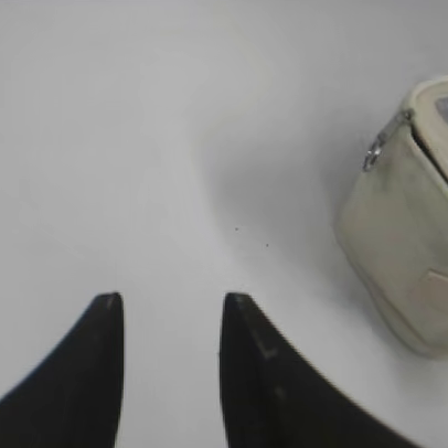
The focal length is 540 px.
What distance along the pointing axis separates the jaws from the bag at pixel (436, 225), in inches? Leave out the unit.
8.0
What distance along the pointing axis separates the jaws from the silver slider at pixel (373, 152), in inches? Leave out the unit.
10.3
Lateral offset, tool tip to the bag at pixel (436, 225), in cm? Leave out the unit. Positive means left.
-16.4
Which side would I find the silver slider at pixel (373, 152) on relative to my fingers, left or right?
right
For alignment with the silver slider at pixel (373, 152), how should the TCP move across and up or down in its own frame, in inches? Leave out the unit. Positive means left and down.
-5.7, 1.6
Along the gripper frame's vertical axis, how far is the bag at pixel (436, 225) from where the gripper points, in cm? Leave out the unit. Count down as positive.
6.9
